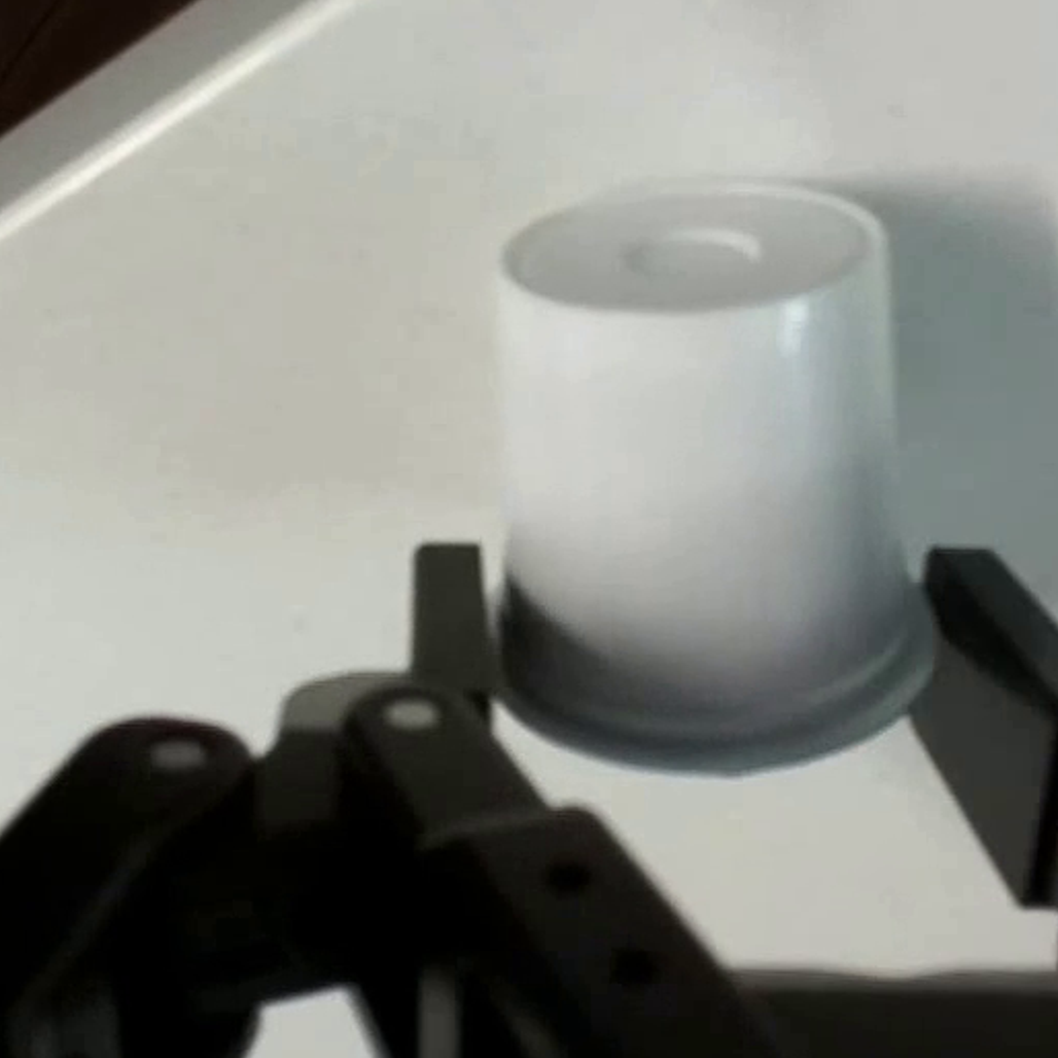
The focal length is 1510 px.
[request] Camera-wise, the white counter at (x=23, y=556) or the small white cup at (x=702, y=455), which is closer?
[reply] I'd say the small white cup.
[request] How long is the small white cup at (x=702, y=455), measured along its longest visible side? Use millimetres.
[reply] I'd guess 61mm.
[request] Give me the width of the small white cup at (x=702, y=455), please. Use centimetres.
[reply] Around 3.9cm across.
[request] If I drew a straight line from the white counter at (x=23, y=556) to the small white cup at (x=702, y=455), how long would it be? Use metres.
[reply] Roughly 0.102m in a straight line.
